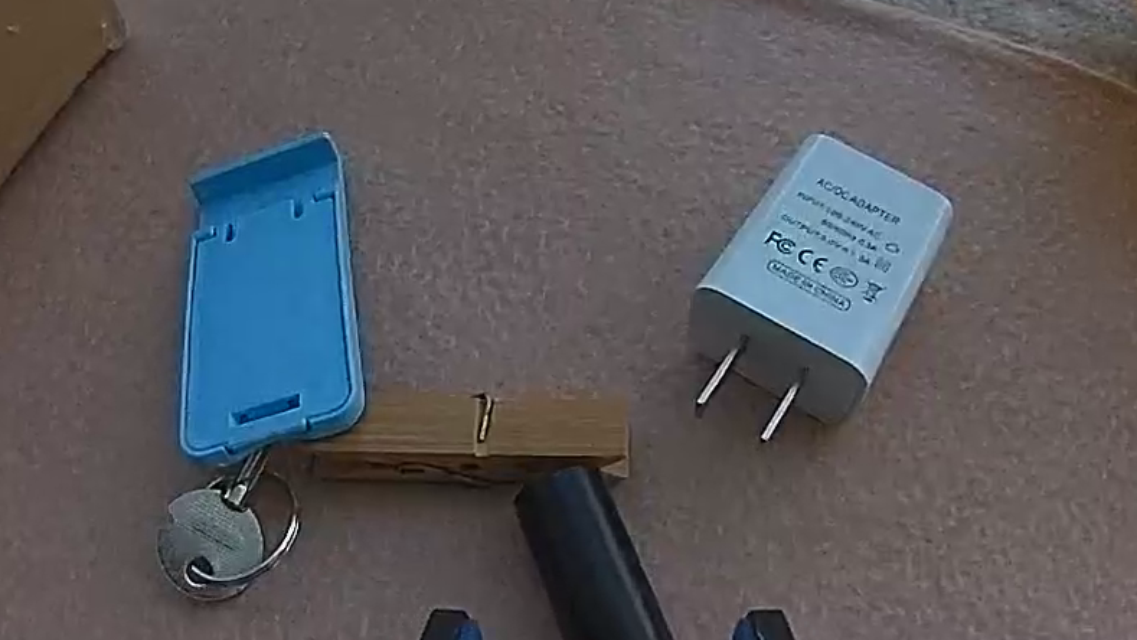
Query: A person facing the same way as the camera: which side of the wooden clothespin is the white AC adapter on for them, right or left?
Result: right
Query: Suppose a light puff of air blows the white AC adapter slightly toward the camera's right. Do the white AC adapter and the wooden clothespin end up closer together or further apart?
Result: further apart
Query: Which of the white AC adapter or the wooden clothespin leaves more empty space between itself and the top of the image?
Result: the wooden clothespin
